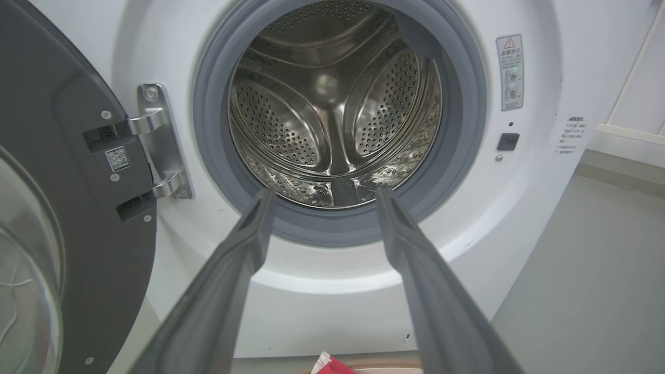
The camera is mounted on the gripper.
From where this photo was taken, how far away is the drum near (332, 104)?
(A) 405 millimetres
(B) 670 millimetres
(B)
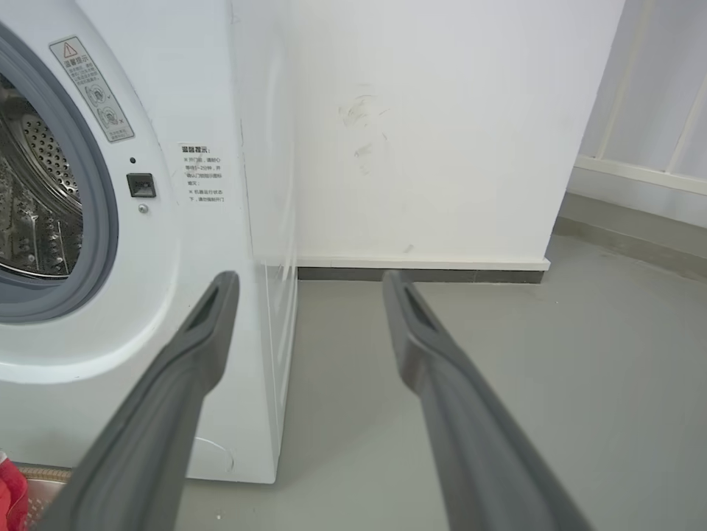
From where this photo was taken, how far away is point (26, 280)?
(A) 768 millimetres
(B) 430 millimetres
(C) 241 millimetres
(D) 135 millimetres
(B)
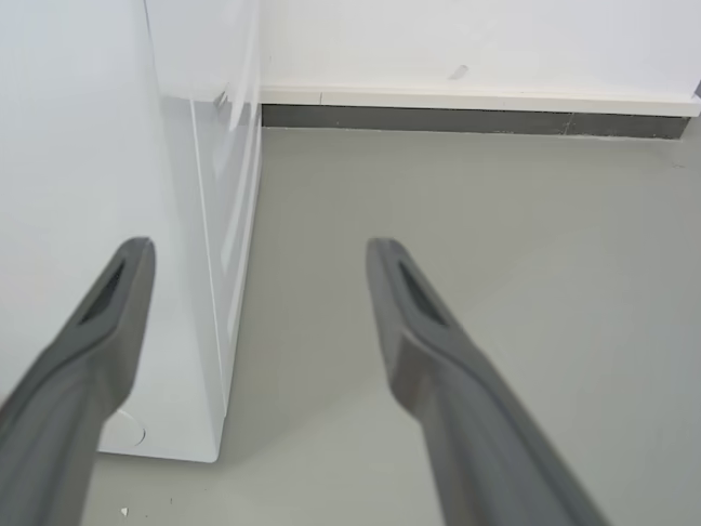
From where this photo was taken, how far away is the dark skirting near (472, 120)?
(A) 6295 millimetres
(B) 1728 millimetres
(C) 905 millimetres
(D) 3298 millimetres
(C)
